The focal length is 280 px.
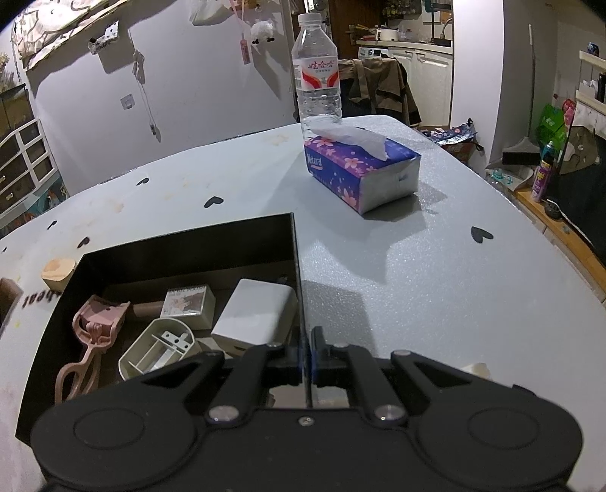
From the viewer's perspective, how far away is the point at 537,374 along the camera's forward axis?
145 millimetres

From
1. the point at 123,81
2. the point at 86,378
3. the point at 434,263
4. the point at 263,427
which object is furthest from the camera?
the point at 123,81

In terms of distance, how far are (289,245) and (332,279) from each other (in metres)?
0.051

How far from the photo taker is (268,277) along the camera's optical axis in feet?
0.716

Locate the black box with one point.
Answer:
(293,265)

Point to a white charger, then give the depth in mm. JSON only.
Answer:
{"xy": [256, 316], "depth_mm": 182}

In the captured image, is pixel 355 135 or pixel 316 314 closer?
pixel 316 314

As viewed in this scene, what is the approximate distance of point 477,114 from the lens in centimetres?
124.2

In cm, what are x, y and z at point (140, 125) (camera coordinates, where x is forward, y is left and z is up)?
(90.1, 68.8, 55.8)

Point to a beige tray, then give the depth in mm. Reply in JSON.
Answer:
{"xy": [159, 354], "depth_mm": 186}

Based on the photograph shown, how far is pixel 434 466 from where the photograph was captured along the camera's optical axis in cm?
3.7

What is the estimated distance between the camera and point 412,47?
61.14 inches

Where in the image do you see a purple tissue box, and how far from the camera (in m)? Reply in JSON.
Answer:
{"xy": [362, 168], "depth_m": 0.263}

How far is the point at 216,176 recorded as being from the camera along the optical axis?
40.9 cm

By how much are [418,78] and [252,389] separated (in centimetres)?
227.8

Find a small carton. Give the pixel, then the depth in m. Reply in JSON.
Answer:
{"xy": [188, 305], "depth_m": 0.203}

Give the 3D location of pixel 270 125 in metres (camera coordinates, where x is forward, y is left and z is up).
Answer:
(1.052, 0.159, 0.563)

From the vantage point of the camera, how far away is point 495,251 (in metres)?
0.236

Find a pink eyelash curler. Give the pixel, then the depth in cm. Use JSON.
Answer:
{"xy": [95, 341], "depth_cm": 16.7}

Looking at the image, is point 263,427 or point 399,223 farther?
point 399,223

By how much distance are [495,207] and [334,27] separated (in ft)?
10.663

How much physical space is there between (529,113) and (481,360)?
1691 mm

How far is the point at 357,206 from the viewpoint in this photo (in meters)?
0.286
